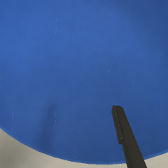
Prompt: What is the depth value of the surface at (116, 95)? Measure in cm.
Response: Approximately 18 centimeters

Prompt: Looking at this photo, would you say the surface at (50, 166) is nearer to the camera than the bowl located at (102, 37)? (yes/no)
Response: No

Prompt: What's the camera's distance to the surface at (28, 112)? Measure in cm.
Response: Approximately 18 centimeters

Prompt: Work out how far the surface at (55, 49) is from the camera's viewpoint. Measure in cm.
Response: Approximately 16 centimeters

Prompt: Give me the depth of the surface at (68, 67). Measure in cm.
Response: Approximately 17 centimeters

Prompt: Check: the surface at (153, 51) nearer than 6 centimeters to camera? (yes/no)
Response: No

